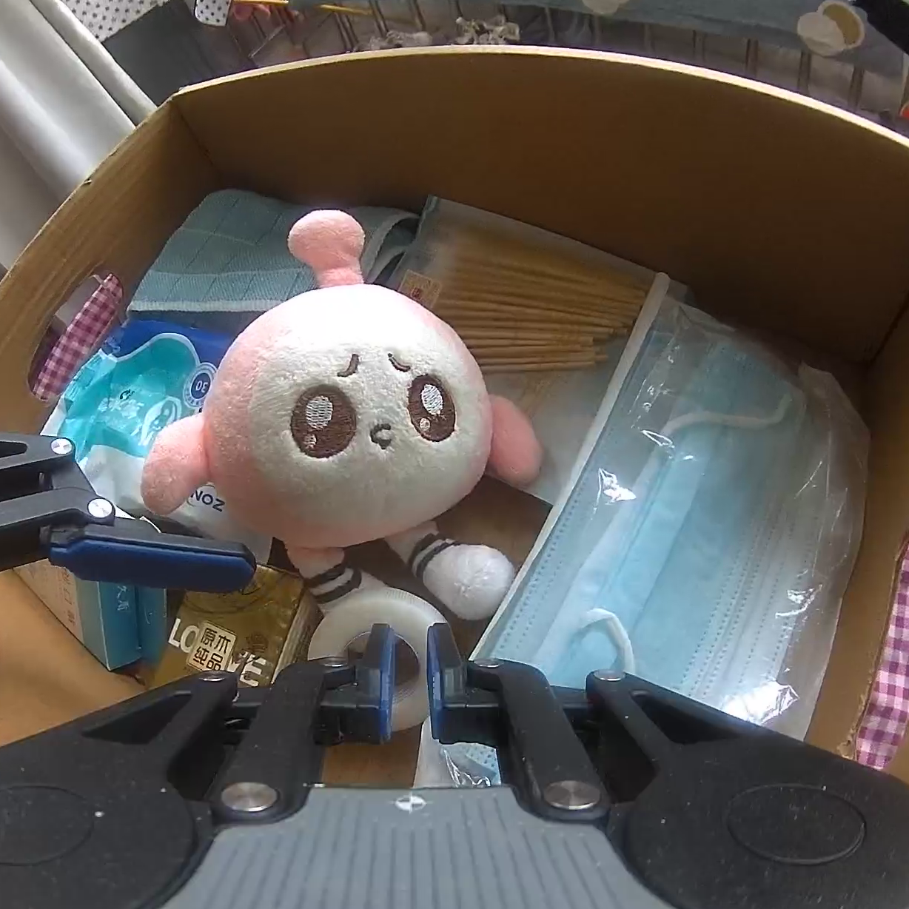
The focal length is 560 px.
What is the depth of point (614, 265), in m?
0.210
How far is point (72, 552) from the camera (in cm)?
13.0
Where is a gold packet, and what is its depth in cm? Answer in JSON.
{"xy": [238, 630], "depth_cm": 18.8}
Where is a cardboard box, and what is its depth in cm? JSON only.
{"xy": [571, 112], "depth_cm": 15.7}
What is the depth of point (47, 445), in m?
0.144
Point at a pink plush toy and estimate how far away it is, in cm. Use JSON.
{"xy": [342, 437], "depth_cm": 15.5}
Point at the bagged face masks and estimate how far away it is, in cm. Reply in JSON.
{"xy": [705, 519], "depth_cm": 16.7}
